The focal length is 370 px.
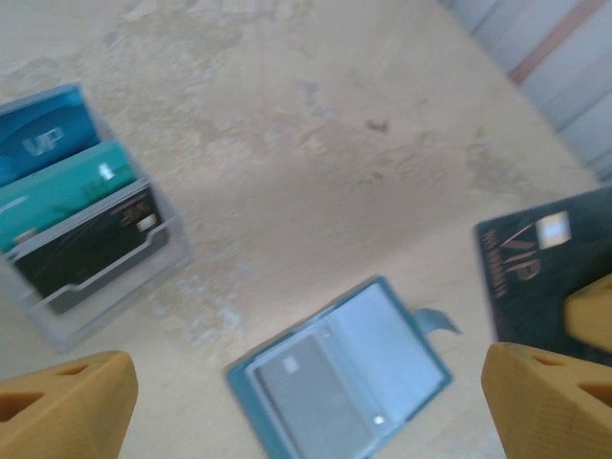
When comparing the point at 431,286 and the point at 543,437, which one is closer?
the point at 543,437

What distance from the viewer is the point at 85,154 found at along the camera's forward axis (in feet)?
0.773

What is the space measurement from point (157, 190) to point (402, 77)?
1.260 ft

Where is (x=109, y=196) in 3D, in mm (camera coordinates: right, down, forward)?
(-121, -19, 232)

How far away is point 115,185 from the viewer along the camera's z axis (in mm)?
249

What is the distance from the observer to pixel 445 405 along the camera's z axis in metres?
0.301

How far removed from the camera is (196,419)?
24.1 centimetres

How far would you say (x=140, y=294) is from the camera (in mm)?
265

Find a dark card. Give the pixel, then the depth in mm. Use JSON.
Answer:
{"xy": [544, 273], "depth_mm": 132}

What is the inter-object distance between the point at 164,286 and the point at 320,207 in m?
0.156

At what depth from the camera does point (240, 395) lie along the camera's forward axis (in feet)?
0.828

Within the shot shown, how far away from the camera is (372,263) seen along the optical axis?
34.3cm

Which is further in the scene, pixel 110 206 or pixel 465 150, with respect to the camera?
pixel 465 150

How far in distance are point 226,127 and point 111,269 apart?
186 mm

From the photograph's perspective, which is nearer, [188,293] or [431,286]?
[188,293]

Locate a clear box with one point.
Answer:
(116,308)

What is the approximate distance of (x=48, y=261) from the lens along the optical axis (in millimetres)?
212

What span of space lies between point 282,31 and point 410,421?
0.447 meters

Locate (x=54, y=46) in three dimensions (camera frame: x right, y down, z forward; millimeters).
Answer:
(-230, -167, 341)
